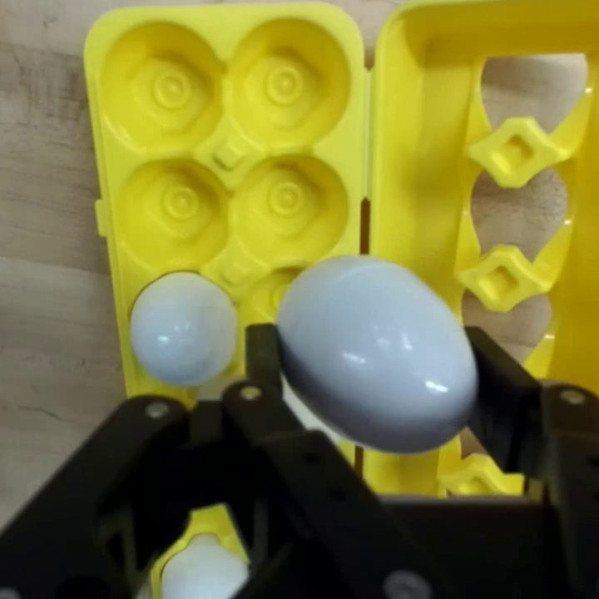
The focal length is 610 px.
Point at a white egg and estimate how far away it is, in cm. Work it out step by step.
Pixel: (361, 333)
Endpoints: (301, 275), (453, 437)
Size in the image = sqrt((453 - 301)^2 + (437 - 275)^2) = 222 px
Real size ≈ 5.5 cm
Depth = focal length * real size / size in the image = 610 * 5.5 / 222 = 15.1 cm
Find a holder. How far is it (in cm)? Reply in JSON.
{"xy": [230, 155], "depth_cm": 23.3}
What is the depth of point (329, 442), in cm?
10.1
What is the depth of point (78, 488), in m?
0.094
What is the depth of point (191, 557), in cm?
30.5
